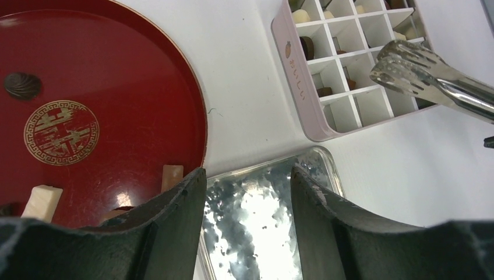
- Is the red plate at (110, 123) left or right of the gripper, and by how much?
- From here, 15 cm to the left.
- Can you tell how far the red plate at (110, 123) is from the camera?
- About 28 cm from the camera.
- How far do I need to slide sideways to line up with the dark swirl at (21, 83)?
- Looks like 23 cm to the left.
- Estimate the straight-line distance from the gripper tips to the metal tray at (247, 243).
- 18 cm from the fingertips.
